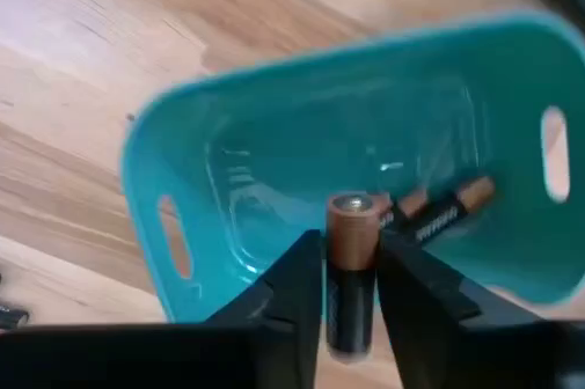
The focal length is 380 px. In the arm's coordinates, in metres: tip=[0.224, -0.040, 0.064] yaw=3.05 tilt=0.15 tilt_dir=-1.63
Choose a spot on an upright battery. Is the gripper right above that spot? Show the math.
Upright battery: pixel (348, 276)
Spot straight below the gripper: (356, 246)
Offset right in the picture ≈ -0.003 m
Offset up in the picture ≈ -0.001 m
Picture right, in the arm's axes = (cos(yaw), sin(yaw)) = (cos(3.05), sin(3.05)) = (-0.996, 0.091)
Picture up, in the arm's axes = (-sin(yaw), cos(yaw)) = (-0.091, -0.996)
Move = offset right × picture right + offset up × picture up = -0.003 × (-0.996, 0.091) + (-0.001) × (-0.091, -0.996) = (0.003, 0.001) m
New position = tip + move = (0.224, -0.040) + (0.003, 0.001) = (0.227, -0.039) m
Length of the move = √(0.003² + 0.001²) = 0.003 m
Lined up (within 0.02 m)? 0.003 < 0.02, so yes
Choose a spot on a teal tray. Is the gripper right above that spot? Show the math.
Teal tray: pixel (240, 123)
Spot straight below the gripper: (356, 246)
Offset right in the picture ≈ -0.047 m
Offset up in the picture ≈ 0.031 m
Picture right, in the arm's axes = (cos(yaw), sin(yaw)) = (cos(3.05), sin(3.05)) = (-0.996, 0.091)
Picture up, in the arm's axes = (-sin(yaw), cos(yaw)) = (-0.091, -0.996)
Move = offset right × picture right + offset up × picture up = -0.047 × (-0.996, 0.091) + 0.031 × (-0.091, -0.996) = (0.044, -0.035) m
New position = tip + move = (0.224, -0.040) + (0.044, -0.035) = (0.268, -0.075) m
Length of the move = √(0.044² + (-0.035)²) = 0.056 m
Lined up (within 0.02 m)? 0.056 ≥ 0.02, so no
